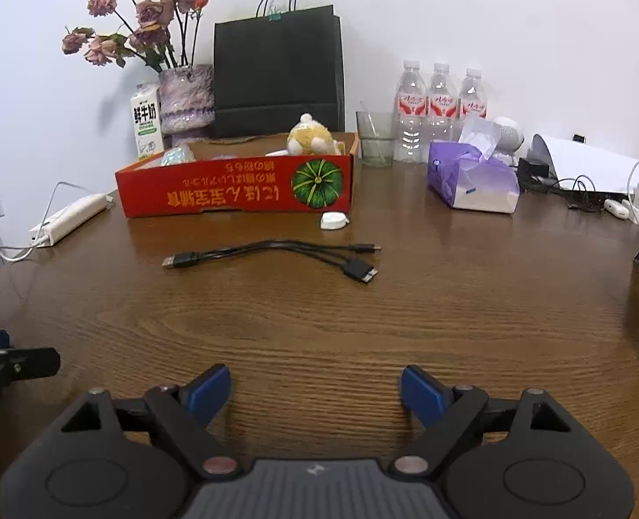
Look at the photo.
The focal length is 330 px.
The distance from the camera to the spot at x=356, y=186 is 46.9 centimeters.
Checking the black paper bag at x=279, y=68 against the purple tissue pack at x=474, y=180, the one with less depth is the purple tissue pack.
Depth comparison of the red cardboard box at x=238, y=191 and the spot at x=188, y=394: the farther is the red cardboard box at x=238, y=191.
